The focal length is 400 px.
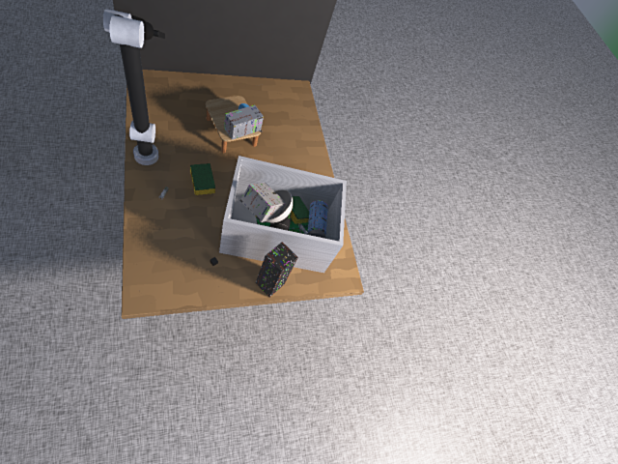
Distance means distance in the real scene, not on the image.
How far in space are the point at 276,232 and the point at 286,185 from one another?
261 mm

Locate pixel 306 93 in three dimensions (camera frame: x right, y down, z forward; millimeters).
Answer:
(-11, -653, 1908)

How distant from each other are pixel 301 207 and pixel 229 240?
0.290 m

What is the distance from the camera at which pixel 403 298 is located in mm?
2351

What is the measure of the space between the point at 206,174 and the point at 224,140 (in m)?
0.153

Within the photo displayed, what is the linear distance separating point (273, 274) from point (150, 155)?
679 mm

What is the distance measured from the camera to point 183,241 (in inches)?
55.02

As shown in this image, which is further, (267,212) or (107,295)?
(107,295)

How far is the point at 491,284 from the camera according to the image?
2.557 meters

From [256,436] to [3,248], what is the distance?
1.492m

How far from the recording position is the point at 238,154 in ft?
5.371

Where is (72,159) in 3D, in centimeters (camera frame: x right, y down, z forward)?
(-131.9, -40.7, 226.1)

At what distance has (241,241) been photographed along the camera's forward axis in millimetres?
1322

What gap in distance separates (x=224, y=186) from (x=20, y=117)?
1596 millimetres

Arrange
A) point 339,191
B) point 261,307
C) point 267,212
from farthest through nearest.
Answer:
1. point 261,307
2. point 339,191
3. point 267,212

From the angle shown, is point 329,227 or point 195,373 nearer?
point 329,227

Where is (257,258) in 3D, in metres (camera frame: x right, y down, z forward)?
(-0.181, 0.093, 1.421)

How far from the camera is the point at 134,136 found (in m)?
1.385

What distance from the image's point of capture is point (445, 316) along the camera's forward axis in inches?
92.98

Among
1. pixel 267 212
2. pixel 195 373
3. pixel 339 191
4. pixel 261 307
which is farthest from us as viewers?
pixel 261 307

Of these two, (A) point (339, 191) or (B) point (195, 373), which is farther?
(B) point (195, 373)

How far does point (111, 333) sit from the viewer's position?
187.8 cm

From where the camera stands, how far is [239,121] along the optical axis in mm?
1507
